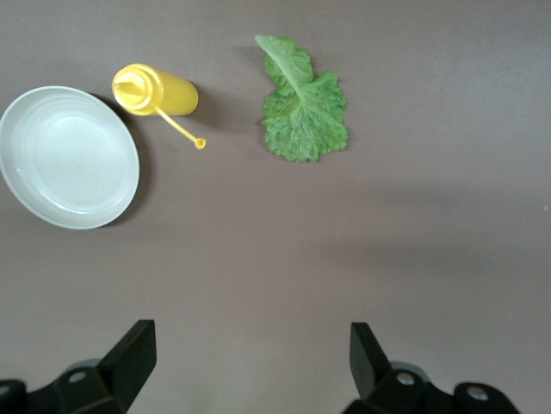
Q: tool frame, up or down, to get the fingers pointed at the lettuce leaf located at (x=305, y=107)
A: up
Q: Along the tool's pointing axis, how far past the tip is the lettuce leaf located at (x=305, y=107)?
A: 28.2 cm
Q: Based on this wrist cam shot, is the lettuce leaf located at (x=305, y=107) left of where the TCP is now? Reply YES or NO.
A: NO
